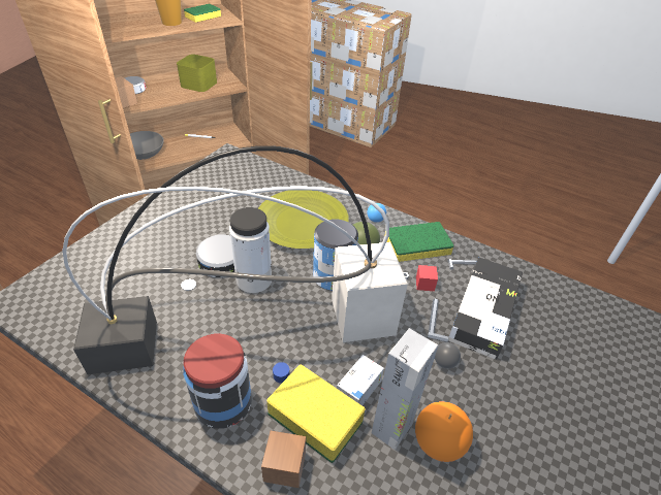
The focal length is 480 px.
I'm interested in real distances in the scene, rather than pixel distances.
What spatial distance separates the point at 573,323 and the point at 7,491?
4.560 ft

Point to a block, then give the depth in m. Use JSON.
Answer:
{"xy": [427, 277], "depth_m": 0.842}

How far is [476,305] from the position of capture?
792mm

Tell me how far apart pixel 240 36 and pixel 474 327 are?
4.675ft

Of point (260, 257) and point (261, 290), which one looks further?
point (261, 290)

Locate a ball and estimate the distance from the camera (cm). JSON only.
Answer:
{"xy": [447, 356], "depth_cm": 72.0}

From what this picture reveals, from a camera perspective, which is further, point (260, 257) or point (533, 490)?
point (260, 257)

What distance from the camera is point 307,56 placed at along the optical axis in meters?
1.53

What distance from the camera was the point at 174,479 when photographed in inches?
49.73

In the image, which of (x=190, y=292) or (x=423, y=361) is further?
(x=190, y=292)

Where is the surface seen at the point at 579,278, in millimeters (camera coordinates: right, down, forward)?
(969, 122, 1868)

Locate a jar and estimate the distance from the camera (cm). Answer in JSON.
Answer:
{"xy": [251, 248], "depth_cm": 76.1}

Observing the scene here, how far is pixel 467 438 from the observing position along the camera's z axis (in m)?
0.61

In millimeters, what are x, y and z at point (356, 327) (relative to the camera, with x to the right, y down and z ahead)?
(41, 125, 750)

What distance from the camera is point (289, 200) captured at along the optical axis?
101.9 centimetres

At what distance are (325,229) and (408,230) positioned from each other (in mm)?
212

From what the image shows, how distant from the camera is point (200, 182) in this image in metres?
1.07

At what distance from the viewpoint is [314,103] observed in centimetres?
252.8

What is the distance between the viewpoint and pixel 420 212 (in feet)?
6.97

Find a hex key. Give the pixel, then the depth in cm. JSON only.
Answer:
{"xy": [433, 324], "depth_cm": 79.7}

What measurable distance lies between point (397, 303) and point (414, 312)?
0.358 ft
